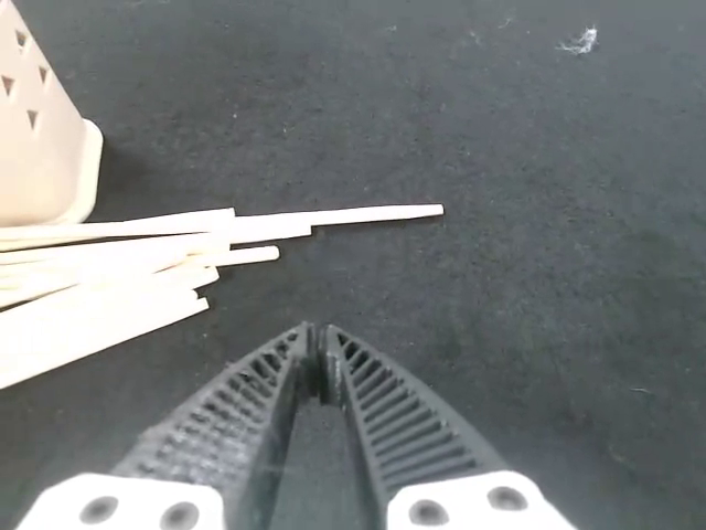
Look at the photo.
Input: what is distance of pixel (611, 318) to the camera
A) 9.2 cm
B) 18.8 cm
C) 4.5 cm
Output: B
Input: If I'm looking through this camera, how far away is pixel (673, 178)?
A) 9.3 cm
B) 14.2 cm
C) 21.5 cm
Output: C
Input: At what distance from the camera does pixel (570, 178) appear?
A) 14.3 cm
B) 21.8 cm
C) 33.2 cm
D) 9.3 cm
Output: B
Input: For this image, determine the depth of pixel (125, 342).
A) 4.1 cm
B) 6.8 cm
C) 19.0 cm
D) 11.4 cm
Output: C
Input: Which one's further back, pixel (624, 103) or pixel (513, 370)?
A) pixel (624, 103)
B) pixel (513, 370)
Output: A
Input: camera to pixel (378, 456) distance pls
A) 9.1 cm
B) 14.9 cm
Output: A
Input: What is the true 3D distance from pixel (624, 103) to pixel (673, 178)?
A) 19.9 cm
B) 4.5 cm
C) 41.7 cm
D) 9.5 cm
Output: B
